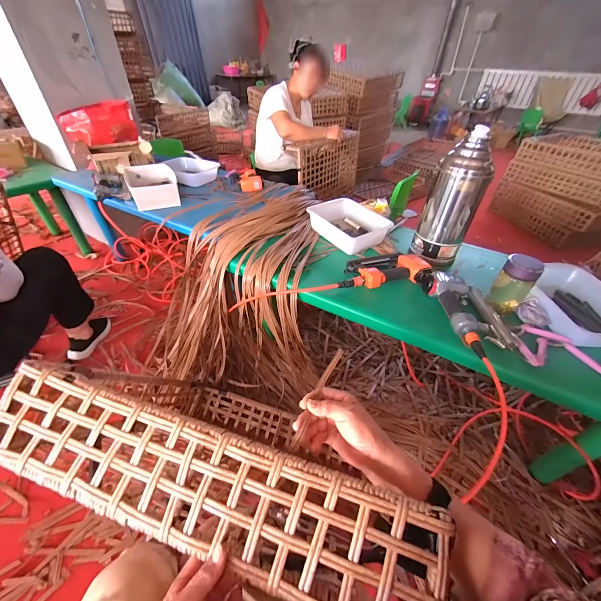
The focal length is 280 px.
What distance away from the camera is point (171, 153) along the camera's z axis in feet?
6.47

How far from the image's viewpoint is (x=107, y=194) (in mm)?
1189

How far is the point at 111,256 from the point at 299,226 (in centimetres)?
131.4

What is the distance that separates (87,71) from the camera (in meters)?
1.35

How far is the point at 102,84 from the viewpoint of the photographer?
1.42 m

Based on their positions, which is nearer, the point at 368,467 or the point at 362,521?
the point at 362,521

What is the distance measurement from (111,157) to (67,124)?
0.30 metres

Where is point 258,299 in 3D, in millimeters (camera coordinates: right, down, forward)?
(-129, -3, 865)

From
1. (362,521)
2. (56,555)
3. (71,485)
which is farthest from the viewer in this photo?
(56,555)

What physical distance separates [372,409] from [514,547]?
28.59 inches

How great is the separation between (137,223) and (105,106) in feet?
2.19

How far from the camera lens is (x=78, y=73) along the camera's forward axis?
1.32 metres

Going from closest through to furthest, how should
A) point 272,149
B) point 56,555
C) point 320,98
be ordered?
point 56,555 < point 272,149 < point 320,98

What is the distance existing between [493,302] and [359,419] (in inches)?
26.12

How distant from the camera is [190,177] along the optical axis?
1296mm

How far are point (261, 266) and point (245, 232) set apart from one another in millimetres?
198

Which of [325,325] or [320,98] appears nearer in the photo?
[325,325]

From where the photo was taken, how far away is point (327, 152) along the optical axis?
1685 millimetres

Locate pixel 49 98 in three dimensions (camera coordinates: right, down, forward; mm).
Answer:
(-1176, -946, 1300)

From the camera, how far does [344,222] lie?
1128 millimetres

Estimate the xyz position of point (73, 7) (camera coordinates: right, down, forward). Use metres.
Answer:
(-1.025, -1.324, 1.255)

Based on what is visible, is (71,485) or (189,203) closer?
(71,485)

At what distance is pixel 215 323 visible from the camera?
3.314 feet
